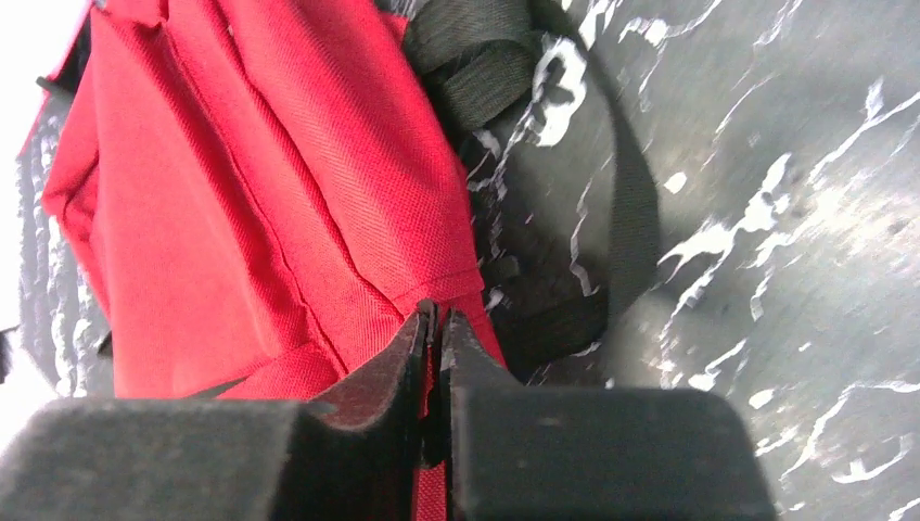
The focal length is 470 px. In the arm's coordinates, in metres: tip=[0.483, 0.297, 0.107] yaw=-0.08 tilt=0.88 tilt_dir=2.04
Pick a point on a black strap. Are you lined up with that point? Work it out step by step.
Black strap: at (629, 195)
Going straight down, the gripper lands at: (539, 278)
Error right in the picture ≈ 0.040 m
Error up in the picture ≈ 0.039 m
Picture right, in the arm's axes = (cos(yaw), sin(yaw)) = (cos(-0.08), sin(-0.08)) = (0.997, -0.080)
Picture up, in the arm's axes = (-sin(yaw), cos(yaw)) = (0.080, 0.997)
Move = error right * picture right + error up * picture up = 0.040 * (0.997, -0.080) + 0.039 * (0.080, 0.997) = (0.043, 0.036) m
Target = tip + move = (0.483, 0.297) + (0.043, 0.036) = (0.526, 0.333) m
Distance to move = sqrt(0.043^2 + 0.036^2) = 0.056 m
Lined up (within 0.02 m)? 0.056 >= 0.02, so no
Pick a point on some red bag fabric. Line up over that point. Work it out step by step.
Red bag fabric: at (239, 218)
Going straight down, the gripper lands at: (539, 278)
Error right in the picture ≈ -0.095 m
Error up in the picture ≈ 0.031 m
Picture right, in the arm's axes = (cos(yaw), sin(yaw)) = (cos(-0.08), sin(-0.08)) = (0.997, -0.080)
Picture up, in the arm's axes = (-sin(yaw), cos(yaw)) = (0.080, 0.997)
Move = error right * picture right + error up * picture up = -0.095 * (0.997, -0.080) + 0.031 * (0.080, 0.997) = (-0.092, 0.039) m
Target = tip + move = (0.483, 0.297) + (-0.092, 0.039) = (0.391, 0.336) m
Distance to move = sqrt((-0.092)^2 + 0.039^2) = 0.100 m
Lined up to begin with (within 0.02 m)? 0.100 >= 0.02, so no
